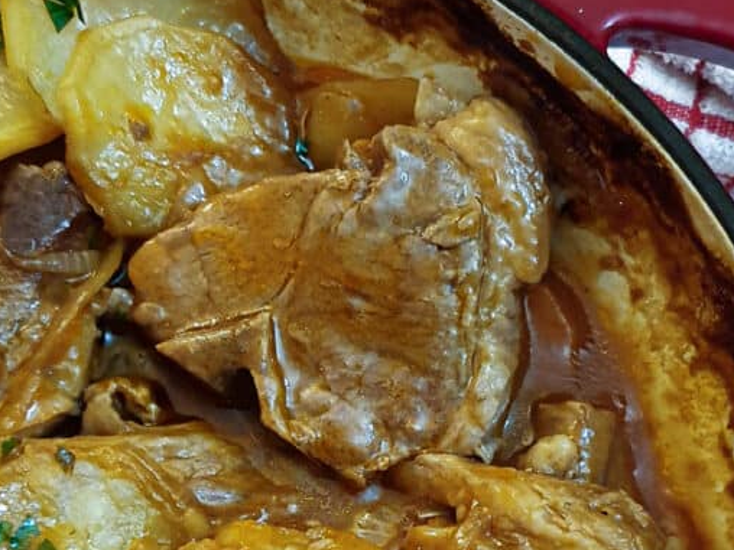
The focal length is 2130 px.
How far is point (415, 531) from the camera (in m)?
0.402
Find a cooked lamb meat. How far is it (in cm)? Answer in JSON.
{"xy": [366, 289], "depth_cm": 41.6}
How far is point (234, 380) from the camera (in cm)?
42.2
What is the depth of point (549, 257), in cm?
42.9
